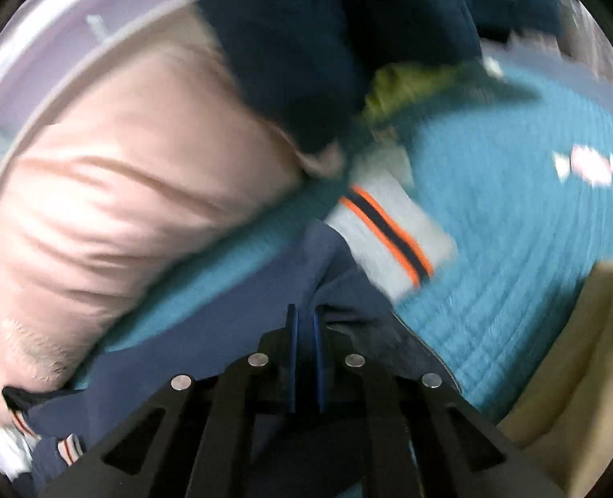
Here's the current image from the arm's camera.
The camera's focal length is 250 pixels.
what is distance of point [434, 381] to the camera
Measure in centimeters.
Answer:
about 6.6 cm
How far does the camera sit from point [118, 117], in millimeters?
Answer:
about 142 mm
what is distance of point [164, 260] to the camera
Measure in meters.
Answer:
about 0.212 m
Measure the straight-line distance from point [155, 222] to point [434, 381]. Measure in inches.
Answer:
about 8.3 in
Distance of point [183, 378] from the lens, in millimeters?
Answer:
about 67 mm
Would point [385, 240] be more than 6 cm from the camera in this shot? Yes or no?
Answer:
yes
